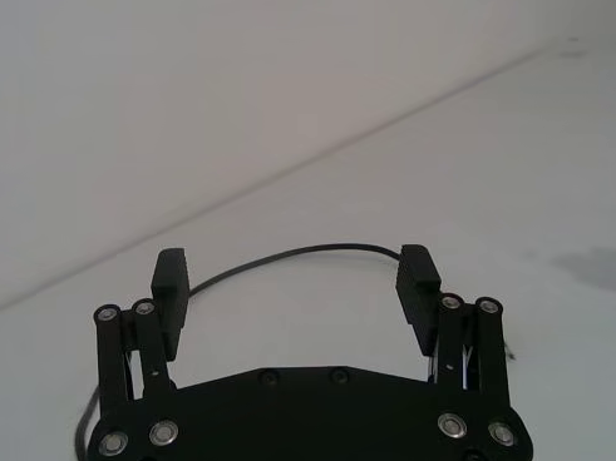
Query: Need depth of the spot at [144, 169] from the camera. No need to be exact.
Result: about 0.46 meters
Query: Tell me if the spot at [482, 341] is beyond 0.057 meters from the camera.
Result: yep
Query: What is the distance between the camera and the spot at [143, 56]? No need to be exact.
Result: about 0.42 meters
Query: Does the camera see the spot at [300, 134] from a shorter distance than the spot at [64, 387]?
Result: nope
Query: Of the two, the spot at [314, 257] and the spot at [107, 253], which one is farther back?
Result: the spot at [107, 253]
